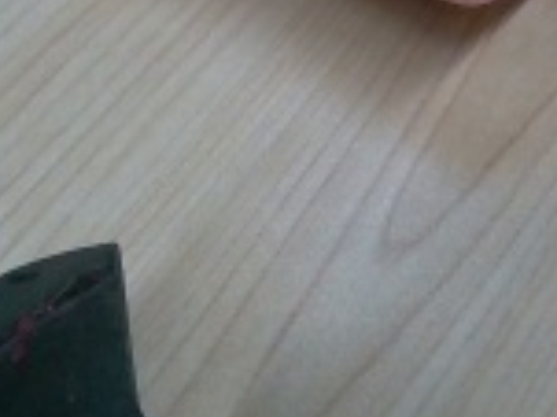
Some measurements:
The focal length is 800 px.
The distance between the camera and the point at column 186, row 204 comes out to 13.3 centimeters.
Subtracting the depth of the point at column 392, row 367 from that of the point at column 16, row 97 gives 4.5 centimeters.
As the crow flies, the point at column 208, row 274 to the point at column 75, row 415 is 4.4 centimeters.
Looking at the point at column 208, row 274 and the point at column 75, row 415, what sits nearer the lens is the point at column 75, row 415.
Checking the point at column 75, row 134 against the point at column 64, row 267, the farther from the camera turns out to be the point at column 75, row 134.
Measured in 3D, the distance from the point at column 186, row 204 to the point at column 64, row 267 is 4.6 centimeters.
